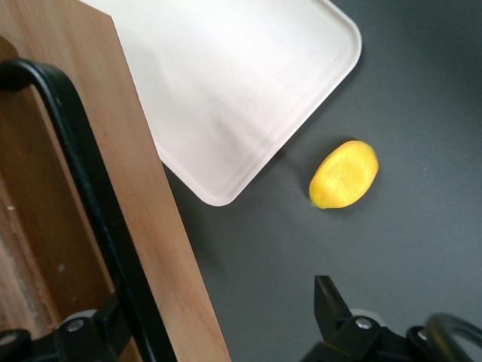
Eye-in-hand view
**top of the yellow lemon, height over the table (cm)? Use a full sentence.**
The top of the yellow lemon is 4.2 centimeters above the table.

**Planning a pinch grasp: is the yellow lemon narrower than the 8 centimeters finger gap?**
Yes.

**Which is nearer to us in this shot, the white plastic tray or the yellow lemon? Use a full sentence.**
Between the white plastic tray and the yellow lemon, the one closer to the camera is the yellow lemon.

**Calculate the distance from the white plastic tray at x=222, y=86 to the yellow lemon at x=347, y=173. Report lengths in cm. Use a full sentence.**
The actual distance between the white plastic tray at x=222, y=86 and the yellow lemon at x=347, y=173 is close to 18.2 centimeters.

